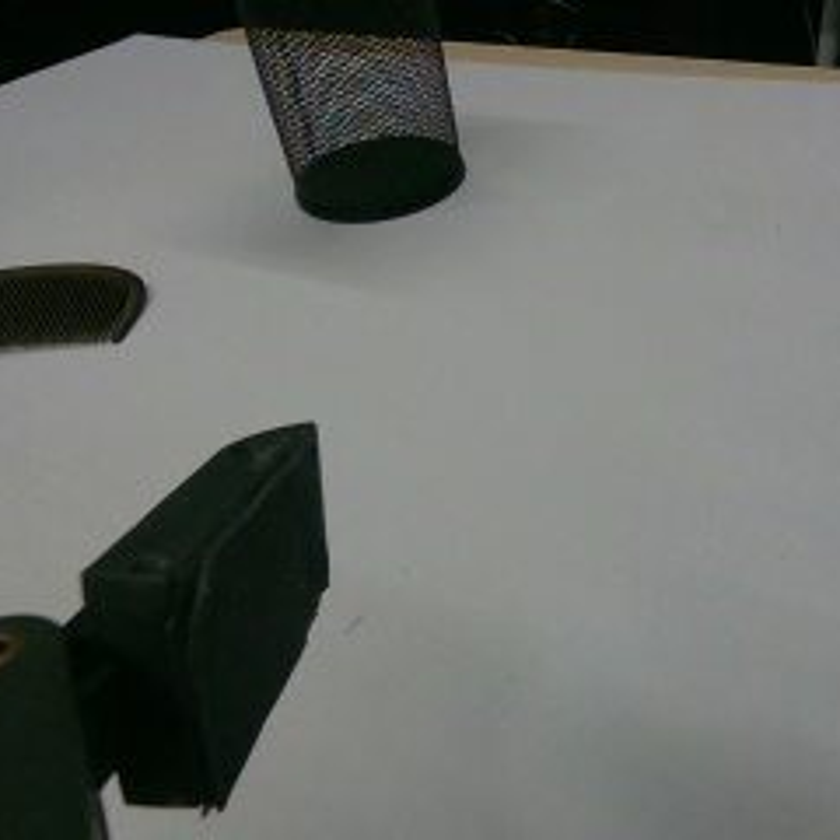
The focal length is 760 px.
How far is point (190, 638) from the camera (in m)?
0.06
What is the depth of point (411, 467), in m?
0.23
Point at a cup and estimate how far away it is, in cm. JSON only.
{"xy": [348, 57], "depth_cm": 29.7}
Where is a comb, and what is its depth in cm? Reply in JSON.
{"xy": [71, 302], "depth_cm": 30.8}
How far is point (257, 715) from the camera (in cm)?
7.6
